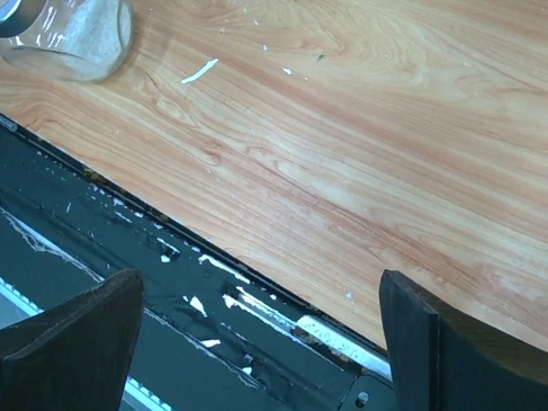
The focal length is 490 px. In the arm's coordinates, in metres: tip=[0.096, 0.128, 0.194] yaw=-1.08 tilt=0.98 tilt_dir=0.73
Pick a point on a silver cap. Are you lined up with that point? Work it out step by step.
Silver cap: pixel (3, 21)
Going straight down, the gripper lands at: (365, 268)
Offset right in the picture ≈ -0.207 m
Offset up in the picture ≈ 0.154 m
Picture right, in the arm's axes = (cos(yaw), sin(yaw)) = (cos(-1.08), sin(-1.08)) = (0.471, -0.882)
Picture up, in the arm's axes = (-sin(yaw), cos(yaw)) = (0.882, 0.471)
Move = offset right × picture right + offset up × picture up = -0.207 × (0.471, -0.882) + 0.154 × (0.882, 0.471) = (0.038, 0.255) m
Target = tip + move = (0.096, 0.128) + (0.038, 0.255) = (0.134, 0.383) m
Distance to move = √(0.038² + 0.255²) = 0.258 m
Lined up (within 0.02 m)? 0.258 ≥ 0.02, so no
